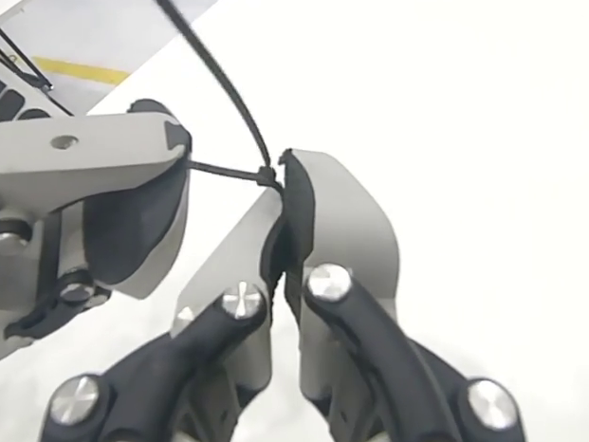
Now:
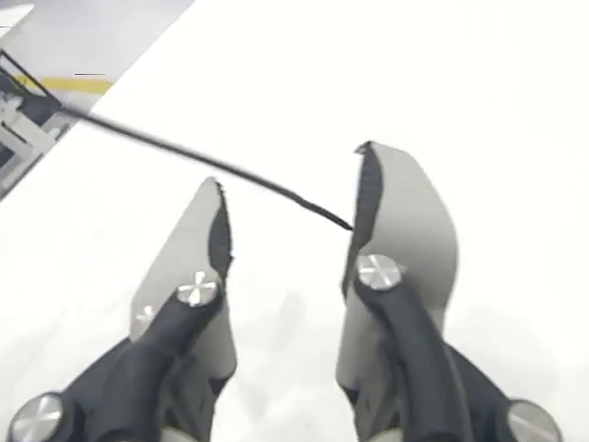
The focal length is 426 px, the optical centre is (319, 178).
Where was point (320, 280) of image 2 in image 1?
hidden
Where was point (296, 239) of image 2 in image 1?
hidden
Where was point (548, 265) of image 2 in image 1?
[563, 297]
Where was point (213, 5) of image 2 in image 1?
[236, 11]
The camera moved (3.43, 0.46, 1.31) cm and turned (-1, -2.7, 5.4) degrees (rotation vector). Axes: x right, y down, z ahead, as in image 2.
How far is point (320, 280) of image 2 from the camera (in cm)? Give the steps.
Same point in image 1: hidden, so can't triangulate
Estimated depth ≈ 26.4 cm
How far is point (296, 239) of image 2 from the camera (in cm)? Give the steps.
Same point in image 1: hidden, so can't triangulate
Estimated depth ≈ 29.0 cm
